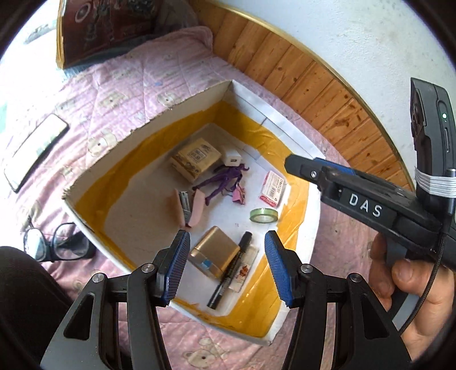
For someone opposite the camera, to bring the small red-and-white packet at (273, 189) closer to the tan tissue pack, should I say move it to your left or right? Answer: Right.
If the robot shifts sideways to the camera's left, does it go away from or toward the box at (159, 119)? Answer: Toward.
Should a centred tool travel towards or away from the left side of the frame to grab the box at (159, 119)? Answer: Towards.
